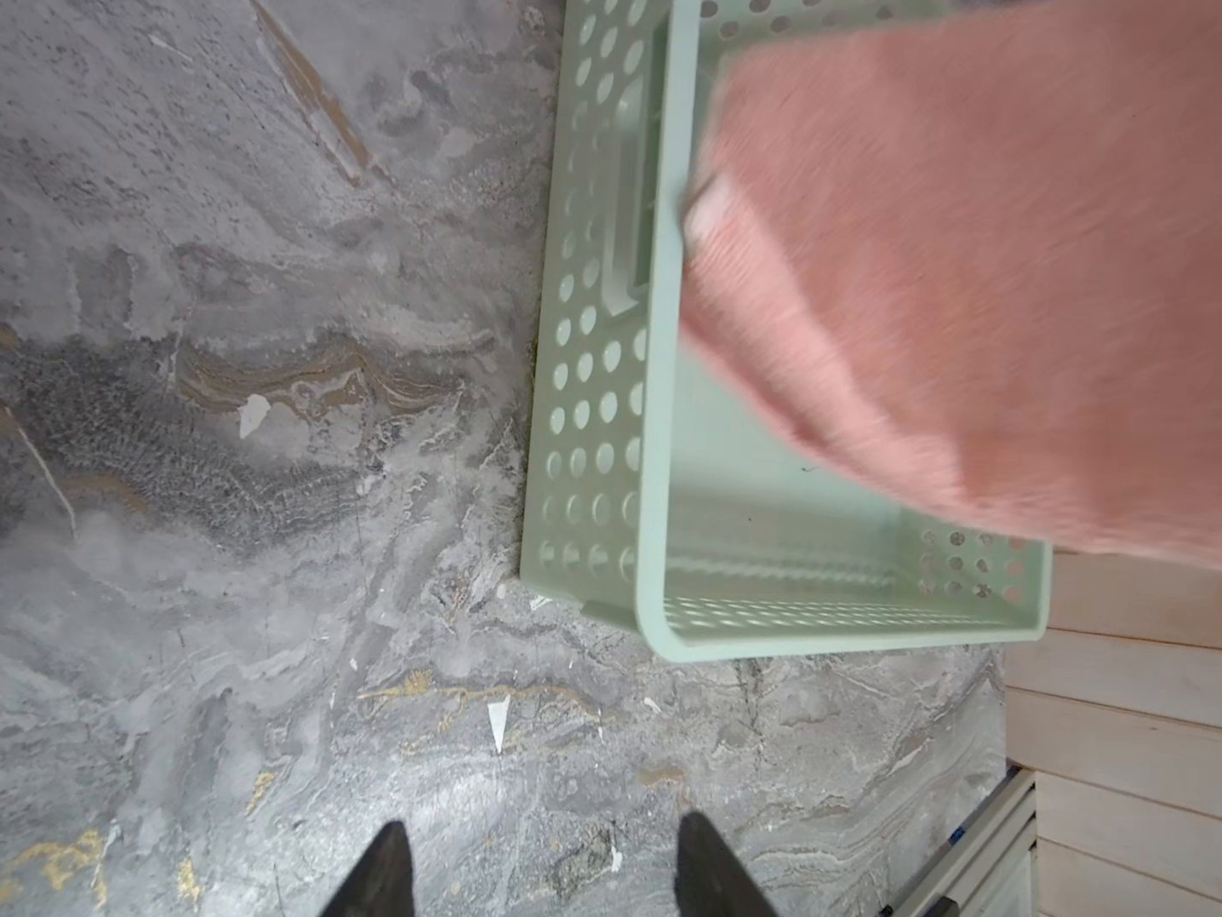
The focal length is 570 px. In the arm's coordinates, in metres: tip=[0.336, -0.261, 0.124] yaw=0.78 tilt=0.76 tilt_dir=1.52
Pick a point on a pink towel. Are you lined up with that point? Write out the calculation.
Pink towel: at (1033, 220)
Going straight down, the gripper lands at: (340, 696)
Offset right in the image ≈ 0.149 m
Offset up in the image ≈ 0.129 m
Image right, in the arm's axes = (cos(yaw), sin(yaw)) = (cos(0.78), sin(0.78)) = (0.711, 0.703)
Image up, in the arm's axes = (-sin(yaw), cos(yaw)) = (-0.703, 0.711)
Move = offset right × image right + offset up × image up = 0.149 × (0.711, 0.703) + 0.129 × (-0.703, 0.711) = (0.015, 0.196) m
Target = tip + move = (0.336, -0.261) + (0.015, 0.196) = (0.351, -0.065) m
Distance to move = √(0.015² + 0.196²) = 0.197 m
Lined up (within 0.02 m)? 0.197 ≥ 0.02, so no
